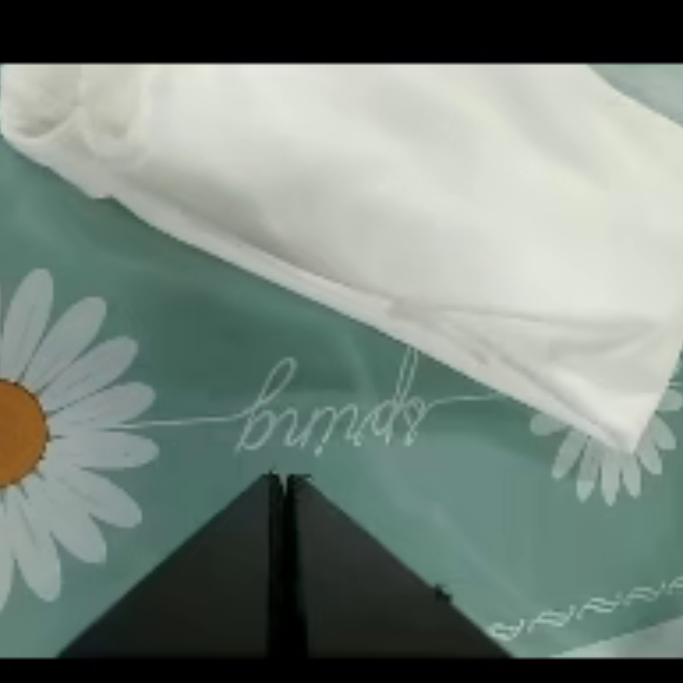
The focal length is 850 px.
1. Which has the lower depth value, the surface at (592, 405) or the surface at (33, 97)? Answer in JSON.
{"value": "surface at (33, 97)"}
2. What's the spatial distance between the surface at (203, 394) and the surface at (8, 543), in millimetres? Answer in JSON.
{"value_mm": 91}
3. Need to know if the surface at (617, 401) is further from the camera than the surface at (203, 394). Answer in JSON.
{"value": true}
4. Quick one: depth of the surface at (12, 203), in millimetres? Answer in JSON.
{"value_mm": 298}
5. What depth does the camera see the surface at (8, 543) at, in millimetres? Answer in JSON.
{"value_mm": 289}
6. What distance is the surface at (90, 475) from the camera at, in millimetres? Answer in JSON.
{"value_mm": 306}
